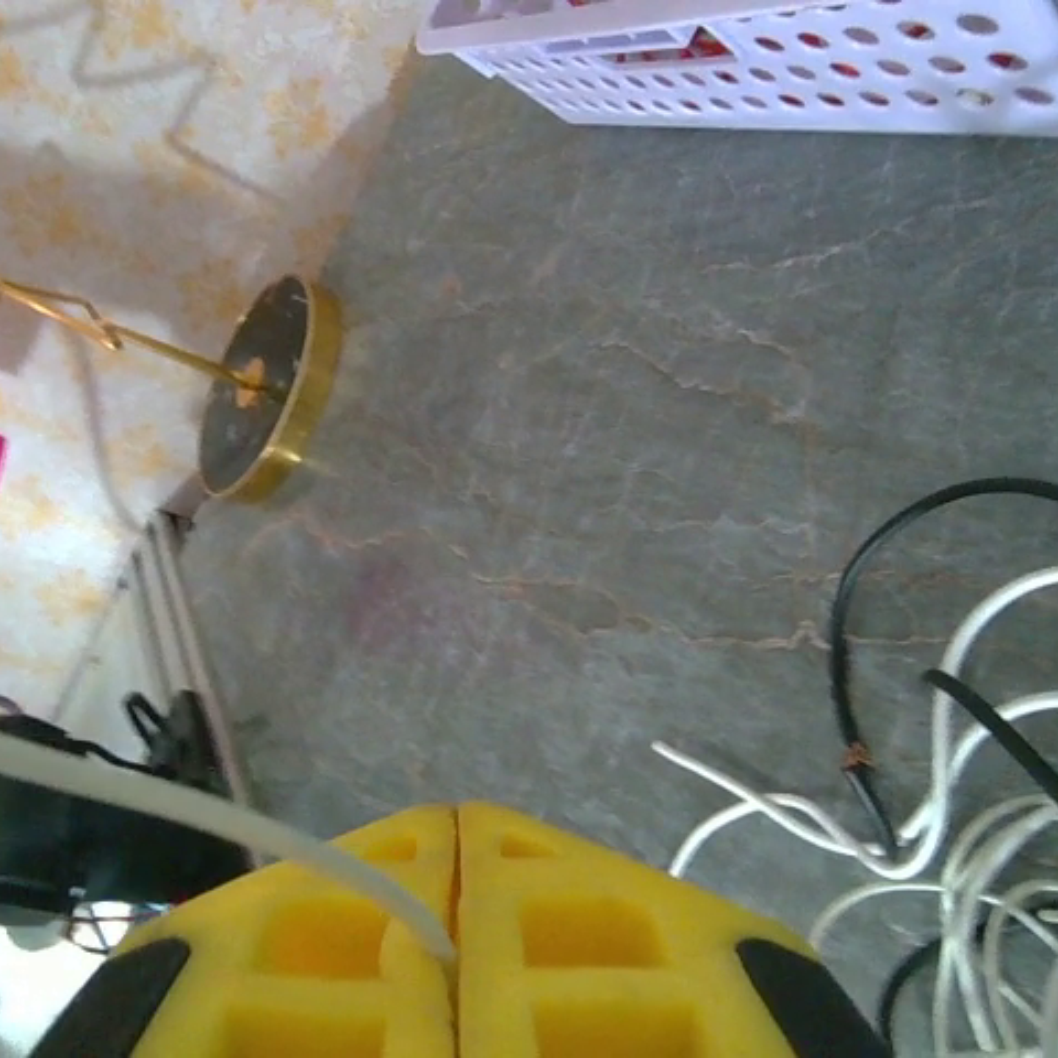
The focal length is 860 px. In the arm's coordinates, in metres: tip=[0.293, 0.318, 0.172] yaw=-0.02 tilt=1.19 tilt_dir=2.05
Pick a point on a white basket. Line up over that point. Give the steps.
White basket: at (997, 67)
Spot straight below the gripper: (1024, 910)
Offset right in the picture ≈ 0.061 m (as if seen from straight overhead; perspective puts the point's pixel left of the landing spot)
Offset up in the picture ≈ 0.171 m
Picture right, in the arm's axes = (cos(yaw), sin(yaw)) = (cos(-0.02), sin(-0.02)) = (1.000, -0.020)
Picture up, in the arm's axes = (-sin(yaw), cos(yaw)) = (0.020, 1.000)
Move = offset right × picture right + offset up × picture up = 0.061 × (1.000, -0.020) + 0.171 × (0.020, 1.000) = (0.064, 0.170) m
Goal = tip + move = (0.293, 0.318) + (0.064, 0.170) = (0.357, 0.488) m
Length of the move = √(0.064² + 0.170²) = 0.182 m
Lined up before the move (within 0.02 m)? 0.182 ≥ 0.02, so no
